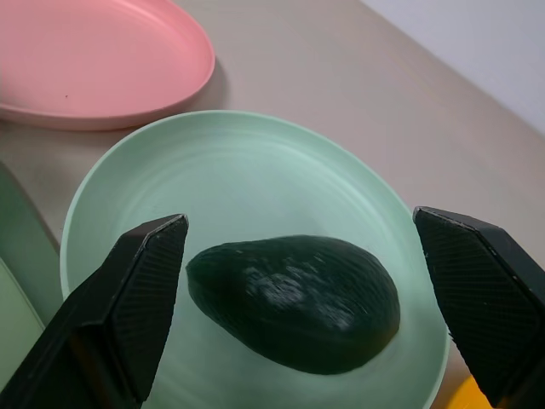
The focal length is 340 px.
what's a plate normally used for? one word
Serving

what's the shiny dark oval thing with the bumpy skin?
It looks like an avocado, possibly a fake one.

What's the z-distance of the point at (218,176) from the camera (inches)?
About 7.9 in.

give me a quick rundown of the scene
A wrist or gripper camera looks down at a light table with black gripper fingers on both sides. Between them is a dark green, avocado-like item on a pale green plate. A pink dish sits at the upper left, with another green item at the left edge and a bit of yellow-orange at the bottom right.

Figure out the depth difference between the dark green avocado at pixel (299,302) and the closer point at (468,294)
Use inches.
About 1.6 in.

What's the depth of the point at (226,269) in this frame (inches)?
About 4.9 in.

